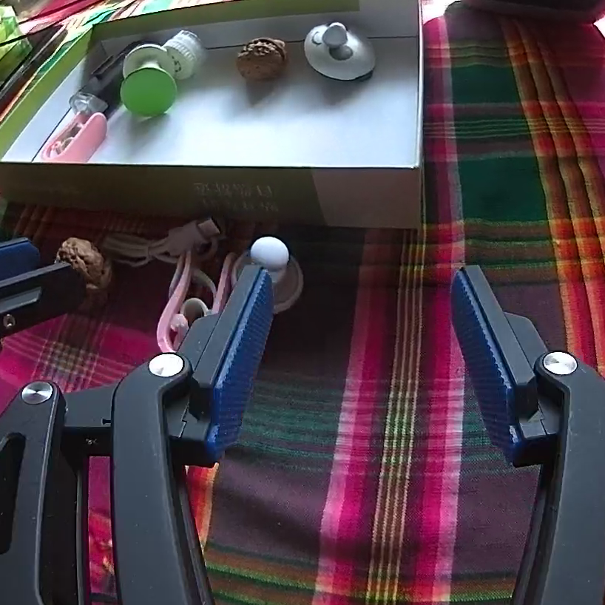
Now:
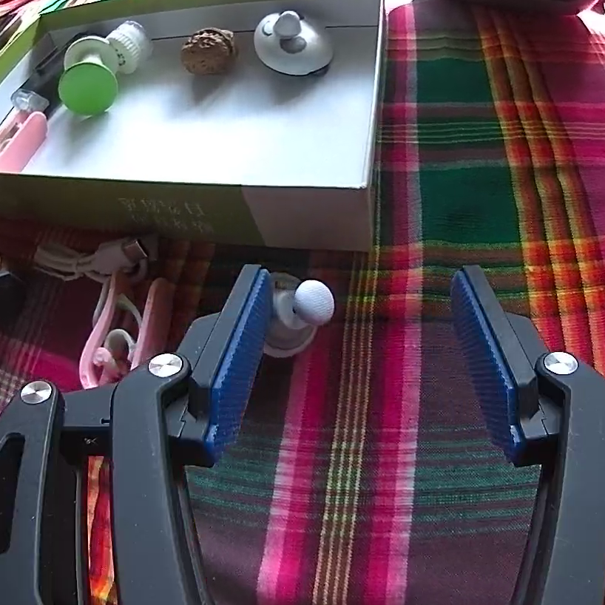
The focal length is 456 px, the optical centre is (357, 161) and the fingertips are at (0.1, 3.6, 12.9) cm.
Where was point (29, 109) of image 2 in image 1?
[89, 111]
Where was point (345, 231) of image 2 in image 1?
[400, 208]
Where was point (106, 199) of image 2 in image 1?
[179, 185]
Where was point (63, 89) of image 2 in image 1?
[124, 92]
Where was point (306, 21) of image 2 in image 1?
[351, 32]
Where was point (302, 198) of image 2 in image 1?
[365, 178]
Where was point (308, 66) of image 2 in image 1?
[355, 72]
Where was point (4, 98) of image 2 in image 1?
[62, 101]
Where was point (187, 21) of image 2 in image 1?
[238, 32]
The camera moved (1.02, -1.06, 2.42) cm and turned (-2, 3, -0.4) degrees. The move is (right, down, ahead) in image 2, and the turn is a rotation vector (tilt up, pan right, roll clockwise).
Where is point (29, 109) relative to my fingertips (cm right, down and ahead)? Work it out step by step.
Match in image 1: (89, 111)
Lens distortion: too large to triangulate
Depth ≈ 20.9 cm
Right of the camera ≈ -18.7 cm
Down from the camera ≈ -2.9 cm
Offset = (right, down, depth) - fingertips = (-18.7, -2.9, 20.9) - (0.1, 3.6, 12.9) = (-18.8, -6.5, 8.0) cm
Between the fingers? no
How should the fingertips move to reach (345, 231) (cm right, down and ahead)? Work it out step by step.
Match in image 1: (400, 208)
Lens distortion: small
Without the rotation = (400, 208) rotated by (2, -3, 0.4) degrees = (376, 192)
Disparity in y = 192 - 231 = -39 px
Pixels from centre = 192 - 161 = 31 px
Depth = (focal length × move down - pixels from centre × move ahead) / disparity = (456 × (-1.06) - 31 × 2.42) / (-39) = (-483.36 - 75.02) / (-39) = -558.38 / (-39) = 14.3 cm
Right of the camera = (x - centre x) × depth / focal length = (345 - 357) × 14.3 / 456 = -0.4 cm
Down from the camera = (y - centre y) × depth / focal length = (231 - 161) × 14.3 / 456 = 2.2 cm
Offset = (right, down, depth) - fingertips = (-0.4, 2.2, 14.3) - (0.1, 3.6, 12.9) = (-0.5, -1.4, 1.4) cm
Between the fingers? no
